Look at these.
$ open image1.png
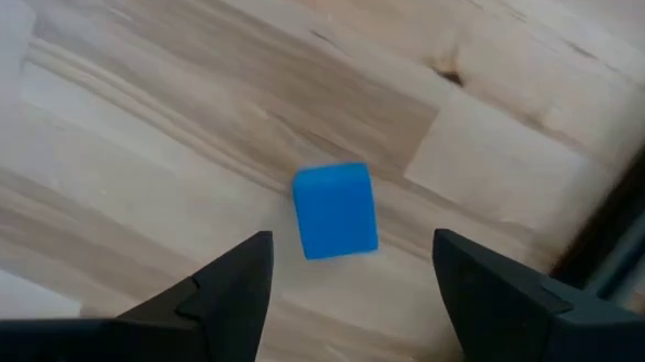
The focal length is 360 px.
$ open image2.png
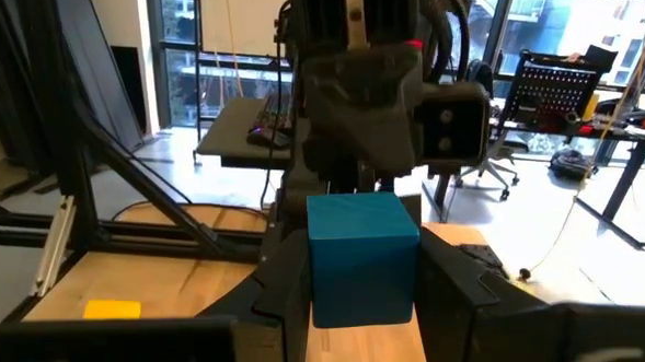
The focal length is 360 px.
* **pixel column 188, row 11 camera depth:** 316cm.
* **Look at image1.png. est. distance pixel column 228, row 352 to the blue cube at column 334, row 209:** 7cm.
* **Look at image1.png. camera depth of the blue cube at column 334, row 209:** 13cm.
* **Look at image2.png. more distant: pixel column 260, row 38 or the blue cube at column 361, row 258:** Pixel column 260, row 38.
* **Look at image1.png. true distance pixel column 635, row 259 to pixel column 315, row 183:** 14cm.
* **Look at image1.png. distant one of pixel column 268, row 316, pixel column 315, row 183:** Pixel column 268, row 316.
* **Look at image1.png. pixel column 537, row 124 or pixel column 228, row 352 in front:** Pixel column 228, row 352.
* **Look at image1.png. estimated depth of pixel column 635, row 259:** 15cm.
